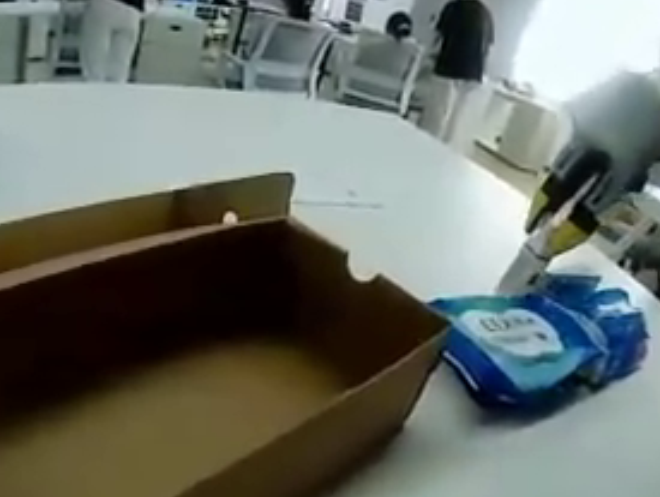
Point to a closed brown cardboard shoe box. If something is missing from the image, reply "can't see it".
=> can't see it
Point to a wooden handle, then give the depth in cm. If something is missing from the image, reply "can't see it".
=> can't see it
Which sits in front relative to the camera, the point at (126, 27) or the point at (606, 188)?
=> the point at (606, 188)
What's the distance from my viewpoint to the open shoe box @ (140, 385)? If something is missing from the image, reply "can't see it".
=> 30.9 centimeters
